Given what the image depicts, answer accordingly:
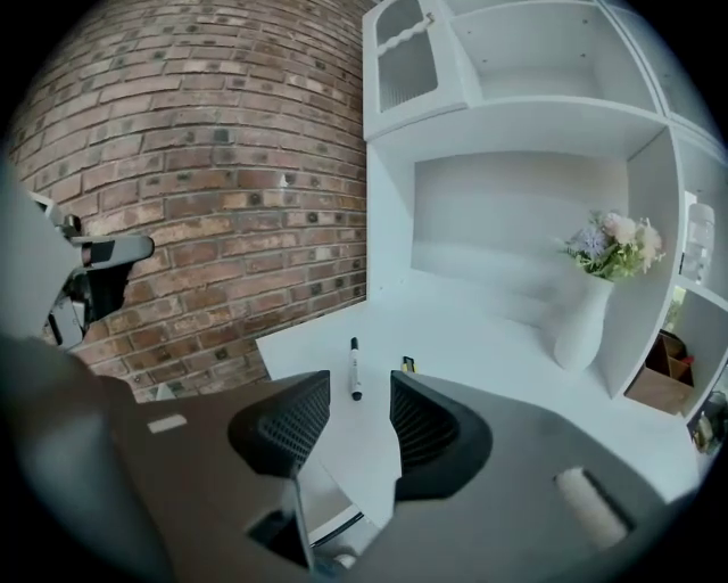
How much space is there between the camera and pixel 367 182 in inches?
18.22

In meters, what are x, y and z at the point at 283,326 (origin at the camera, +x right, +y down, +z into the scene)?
(-0.262, 0.129, 0.534)

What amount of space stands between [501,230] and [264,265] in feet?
2.437

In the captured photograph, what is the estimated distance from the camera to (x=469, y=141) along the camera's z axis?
0.345 m

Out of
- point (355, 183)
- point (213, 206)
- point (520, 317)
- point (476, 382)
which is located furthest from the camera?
point (355, 183)

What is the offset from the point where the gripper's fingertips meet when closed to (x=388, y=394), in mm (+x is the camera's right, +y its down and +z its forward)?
(47, 114, 135)

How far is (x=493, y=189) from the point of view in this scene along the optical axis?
43.4cm

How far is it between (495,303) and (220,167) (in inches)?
33.89

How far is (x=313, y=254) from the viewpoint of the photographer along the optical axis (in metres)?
0.548

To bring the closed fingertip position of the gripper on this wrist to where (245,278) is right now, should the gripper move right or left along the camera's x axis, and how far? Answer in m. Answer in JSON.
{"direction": "left", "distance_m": 0.316}

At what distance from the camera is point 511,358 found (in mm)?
283

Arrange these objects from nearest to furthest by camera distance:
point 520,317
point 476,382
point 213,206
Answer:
point 476,382, point 213,206, point 520,317

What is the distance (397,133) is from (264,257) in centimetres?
50.0

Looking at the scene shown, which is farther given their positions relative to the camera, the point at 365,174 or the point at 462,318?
the point at 365,174

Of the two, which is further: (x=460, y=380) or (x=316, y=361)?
(x=316, y=361)

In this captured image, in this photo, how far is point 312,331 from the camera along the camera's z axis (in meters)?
0.405

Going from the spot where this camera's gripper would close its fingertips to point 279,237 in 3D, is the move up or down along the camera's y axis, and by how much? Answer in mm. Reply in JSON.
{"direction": "up", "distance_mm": 198}

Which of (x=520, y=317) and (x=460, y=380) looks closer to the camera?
(x=460, y=380)

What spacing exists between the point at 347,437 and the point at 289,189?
0.575 m

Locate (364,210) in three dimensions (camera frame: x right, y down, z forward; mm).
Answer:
(8, -305, 643)

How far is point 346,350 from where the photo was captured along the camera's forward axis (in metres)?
0.343

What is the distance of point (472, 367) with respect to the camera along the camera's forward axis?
27.9 cm

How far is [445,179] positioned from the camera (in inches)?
21.17

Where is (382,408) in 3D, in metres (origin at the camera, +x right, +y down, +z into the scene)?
(0.029, 0.175, 0.218)

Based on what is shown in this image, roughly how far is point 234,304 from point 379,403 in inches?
17.40

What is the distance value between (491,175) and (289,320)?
0.826 metres

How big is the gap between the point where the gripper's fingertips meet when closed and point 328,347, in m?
0.263
